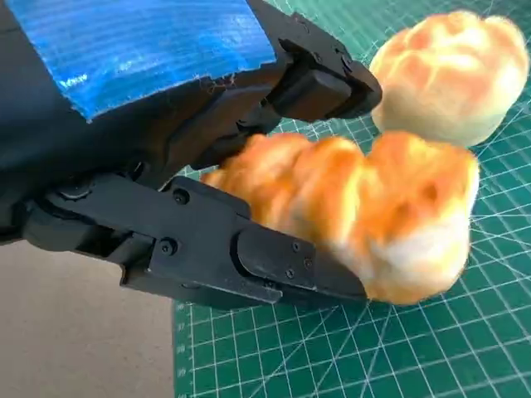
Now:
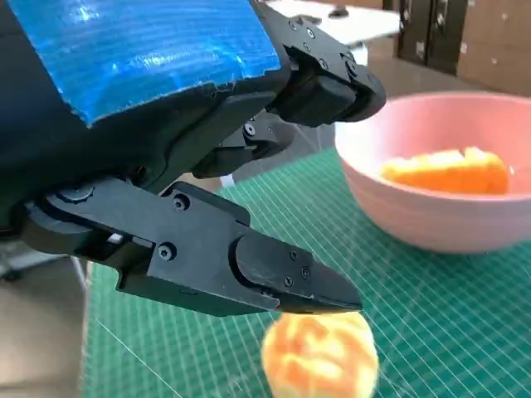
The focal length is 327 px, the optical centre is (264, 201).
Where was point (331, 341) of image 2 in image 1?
[470, 34]
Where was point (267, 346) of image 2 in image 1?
[374, 60]
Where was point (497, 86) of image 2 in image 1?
out of view
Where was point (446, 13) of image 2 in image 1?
out of view
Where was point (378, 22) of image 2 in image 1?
out of view
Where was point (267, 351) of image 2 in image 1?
[374, 64]
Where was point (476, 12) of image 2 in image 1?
out of view
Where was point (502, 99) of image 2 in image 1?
out of view
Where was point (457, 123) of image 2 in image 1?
out of view
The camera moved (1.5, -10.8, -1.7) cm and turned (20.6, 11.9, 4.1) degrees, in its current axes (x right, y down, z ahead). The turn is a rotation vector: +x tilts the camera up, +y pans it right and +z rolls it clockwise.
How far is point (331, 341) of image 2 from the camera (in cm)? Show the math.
Match in image 1: (470, 34)
Lens distortion: small
Without the rotation = (470, 34) rotated by (-20.6, -11.9, -4.1) degrees = (363, 163)
Parallax in y = 163 − 341 = -178 px
Pixels from centre = 163 − 201 = -38 px
Depth = (focal length × move down − pixels from centre × move ahead) ÷ parallax = (327 × (-10.8) − (-38) × (-1.7)) ÷ (-178) = (-3531.6 − 64.6) ÷ (-178) = -3596.2 ÷ (-178) = 20.2 cm
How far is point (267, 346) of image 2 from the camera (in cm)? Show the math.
Match in image 1: (374, 60)
Lens distortion: small
Without the rotation = (374, 60) rotated by (-20.6, -11.9, -4.1) degrees = (291, 184)
Parallax in y = 184 − 346 = -162 px
Pixels from centre = 184 − 201 = -17 px
Depth = (focal length × move down − pixels from centre × move ahead) ÷ parallax = (327 × (-10.8) − (-17) × (-1.7)) ÷ (-162) = (-3531.6 − 28.9) ÷ (-162) = -3560.5 ÷ (-162) = 22.0 cm
